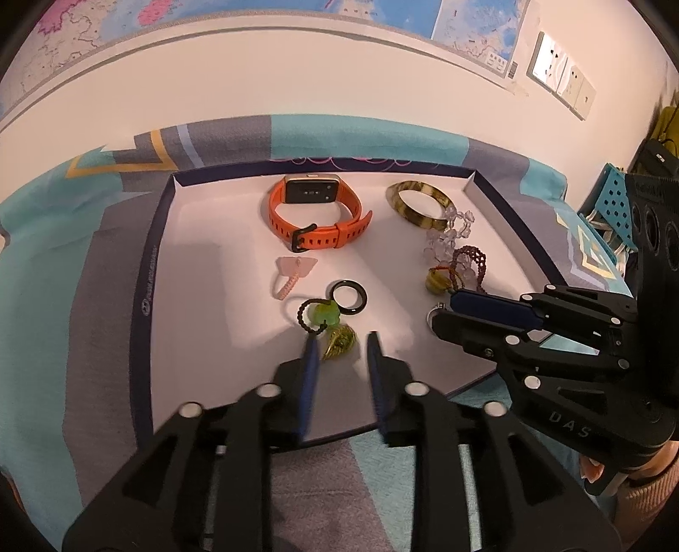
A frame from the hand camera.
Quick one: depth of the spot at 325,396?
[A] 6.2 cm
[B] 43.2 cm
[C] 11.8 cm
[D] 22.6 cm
[C]
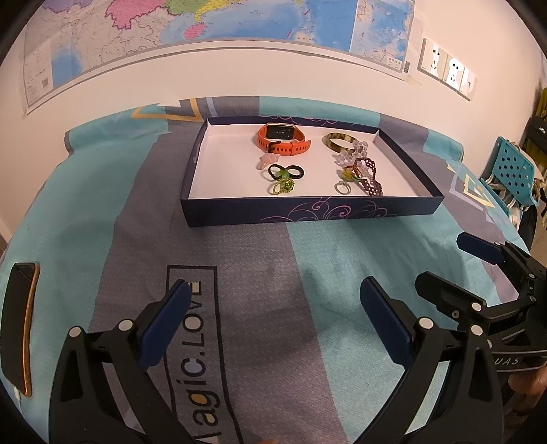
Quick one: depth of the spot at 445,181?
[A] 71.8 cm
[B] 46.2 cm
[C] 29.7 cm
[C]
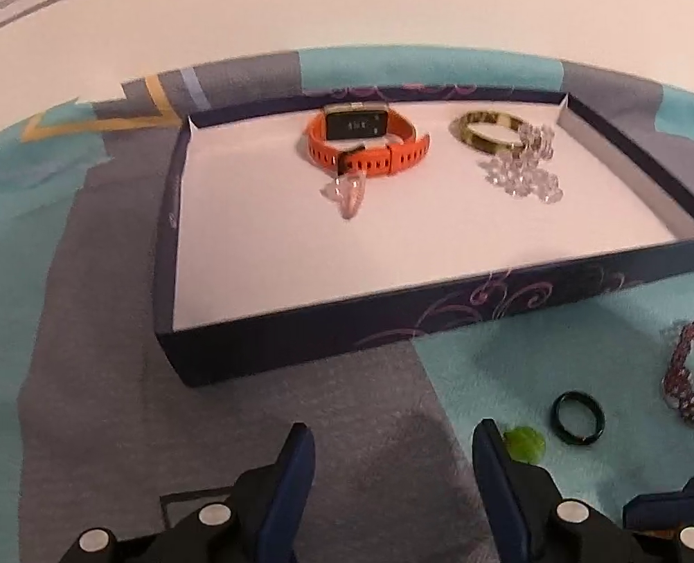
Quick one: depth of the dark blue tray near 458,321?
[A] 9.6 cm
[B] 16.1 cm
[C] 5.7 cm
[B]
